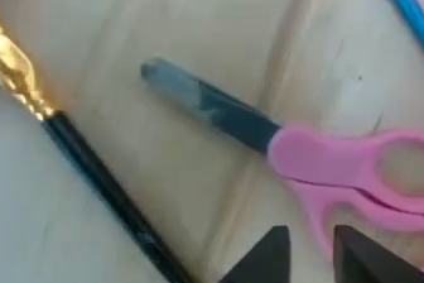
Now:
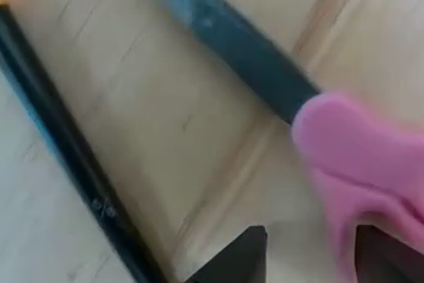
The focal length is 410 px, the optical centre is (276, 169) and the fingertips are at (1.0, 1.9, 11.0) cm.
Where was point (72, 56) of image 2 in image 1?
[108, 135]
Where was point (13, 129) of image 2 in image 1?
[73, 193]
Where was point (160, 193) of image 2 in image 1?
[184, 220]
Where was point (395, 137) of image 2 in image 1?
[342, 145]
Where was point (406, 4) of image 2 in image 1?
[330, 54]
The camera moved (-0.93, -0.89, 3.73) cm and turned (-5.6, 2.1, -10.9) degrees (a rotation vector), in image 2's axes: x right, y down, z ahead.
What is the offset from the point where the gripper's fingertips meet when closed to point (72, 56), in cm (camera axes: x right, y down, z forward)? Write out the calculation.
Match in image 1: (108, 135)
Lens distortion: small
Corrected for the turn = (108, 135) rotated by (5.6, -2.1, 10.9) degrees = (101, 60)
Shift in x = 101 − 72 = 29 px
Pixels from centre = 101 − 276 = -175 px
Depth = (focal length × move right − pixels from centre × move ahead) ÷ shift = (410 × (-0.93) − (-175) × 3.73) ÷ 29 = (-381.3 − (-652.75)) ÷ 29 = 271.45 ÷ 29 = 9.4 cm
Right of the camera = (x − centre x) × depth ÷ focal length = (72 − 276) × 9.4 ÷ 410 = -4.7 cm
Down from the camera = (y − centre y) × depth ÷ focal length = (56 − 169) × 9.4 ÷ 410 = -2.6 cm
From the fingertips = (right, down, depth) − fingertips = (-4.7, -2.6, 9.4) − (1.0, 1.9, 11.0) = (-5.7, -4.5, -1.6) cm
Is that point where the fingertips would close? no
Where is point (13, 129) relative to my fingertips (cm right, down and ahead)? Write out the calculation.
Match in image 1: (73, 193)
Lens distortion: small
Corrected for the turn = (73, 193) rotated by (5.6, -2.1, 10.9) degrees = (56, 112)
Shift in x = 56 − 13 = 43 px
Pixels from centre = 56 − 276 = -220 px
Depth = (focal length × move right − pixels from centre × move ahead) ÷ shift = (410 × (-0.93) − (-220) × 3.73) ÷ 43 = (-381.3 − (-820.6)) ÷ 43 = 439.3 ÷ 43 = 10.2 cm
Right of the camera = (x − centre x) × depth ÷ focal length = (13 − 276) × 10.2 ÷ 410 = -6.5 cm
Down from the camera = (y − centre y) × depth ÷ focal length = (129 − 169) × 10.2 ÷ 410 = -1.0 cm
From the fingertips = (right, down, depth) − fingertips = (-6.5, -1.0, 10.2) − (1.0, 1.9, 11.0) = (-7.5, -2.9, -0.8) cm
Is that point where the fingertips would close? no
